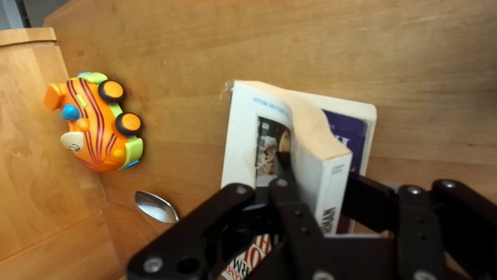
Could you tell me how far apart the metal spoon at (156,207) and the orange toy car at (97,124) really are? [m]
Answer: Approximately 0.120 metres.
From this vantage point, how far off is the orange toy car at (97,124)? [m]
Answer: It's roughly 0.316 metres from the lens.
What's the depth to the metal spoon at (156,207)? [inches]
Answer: 14.0 inches.
